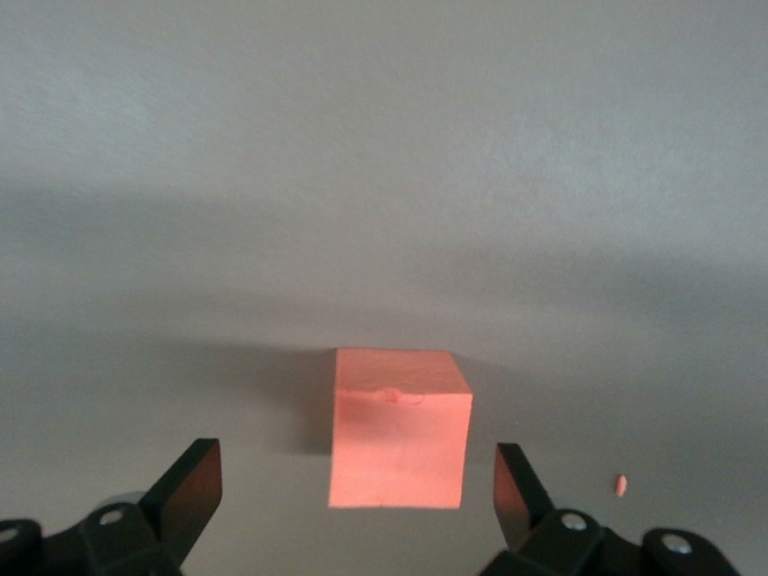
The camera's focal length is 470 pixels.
Q1. how do i move the hand so it points straight at the orange block, left/right and up/down
A1. Right by 1.7 centimeters, up by 1.1 centimeters

